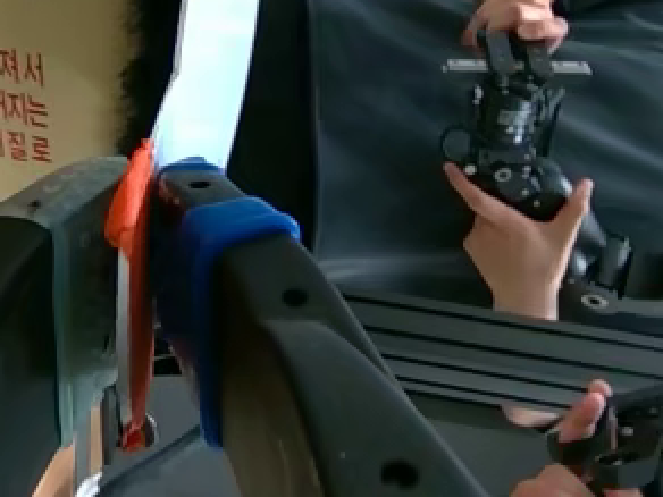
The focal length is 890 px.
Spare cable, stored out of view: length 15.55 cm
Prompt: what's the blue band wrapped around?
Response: a black gripper finger

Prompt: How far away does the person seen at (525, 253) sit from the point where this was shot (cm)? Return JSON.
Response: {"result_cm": 78.8}

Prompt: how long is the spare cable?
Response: 15.55 cm

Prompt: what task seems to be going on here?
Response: Hands seem to be handling black mechanical devices over a dark surface while the gripper holds something thin and pale.

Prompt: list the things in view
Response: A black gripper with blue and orange-red parts, a thin pale item, hands, black mechanical devices, a grooved dark bar, a dark sheet and a tan surface with red Korean text.

